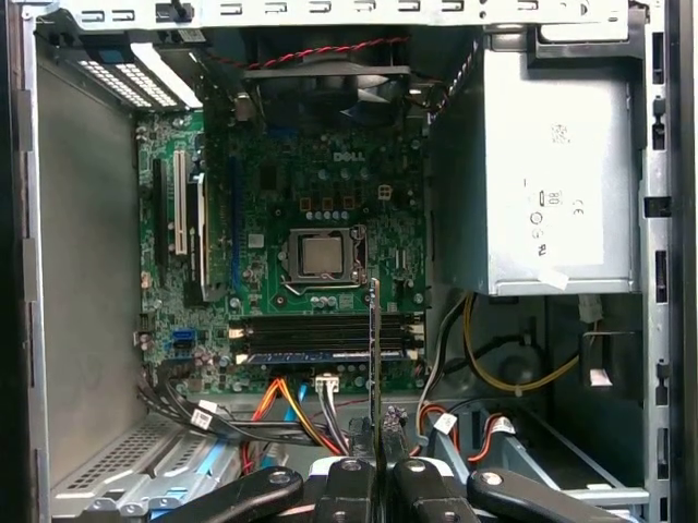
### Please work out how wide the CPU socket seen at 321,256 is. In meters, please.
I'd estimate 0.049 m.

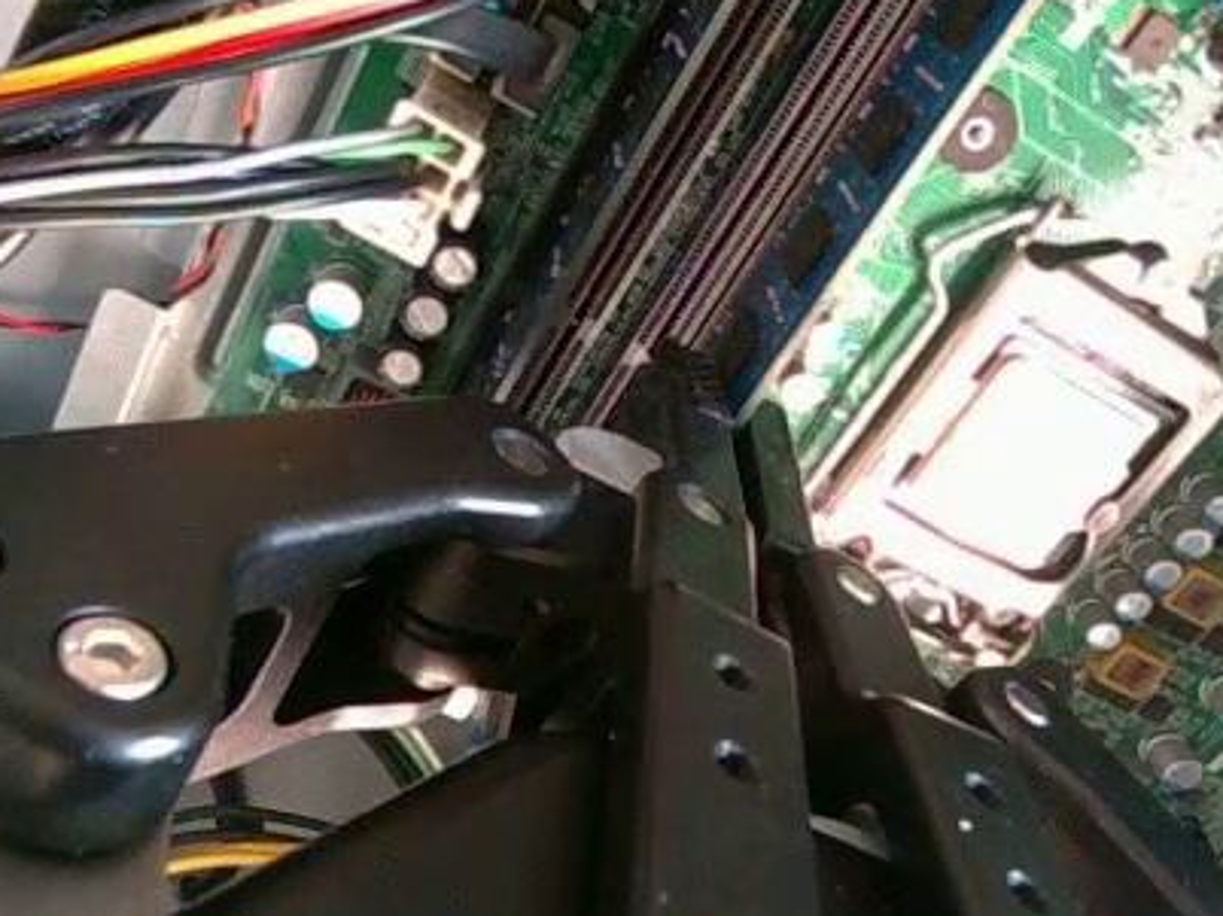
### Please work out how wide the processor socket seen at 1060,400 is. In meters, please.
I'd estimate 0.056 m.

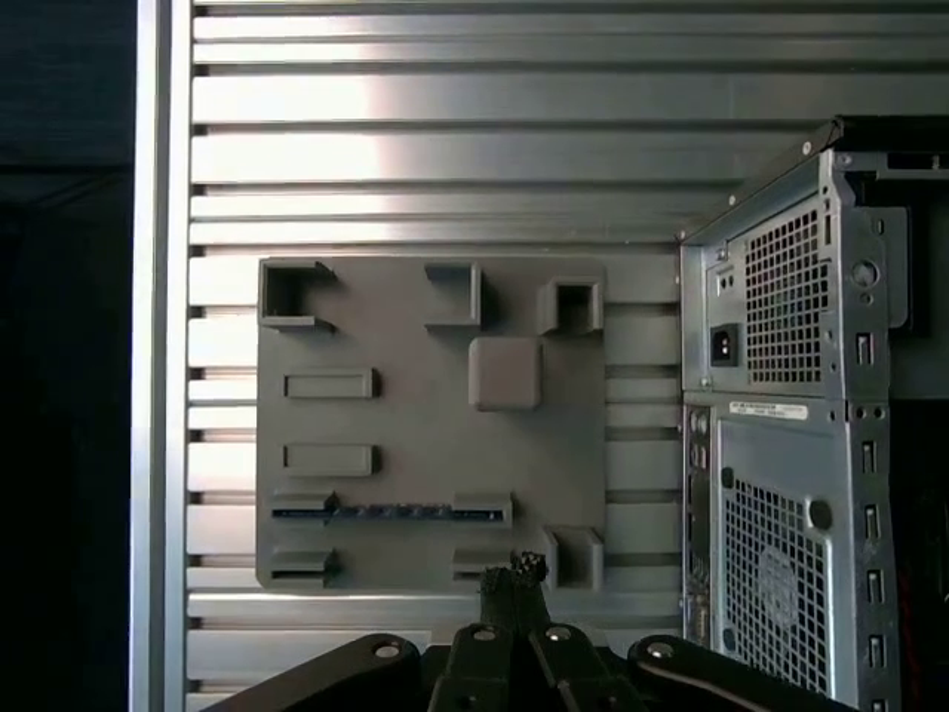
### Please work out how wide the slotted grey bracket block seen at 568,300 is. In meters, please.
I'd estimate 0.036 m.

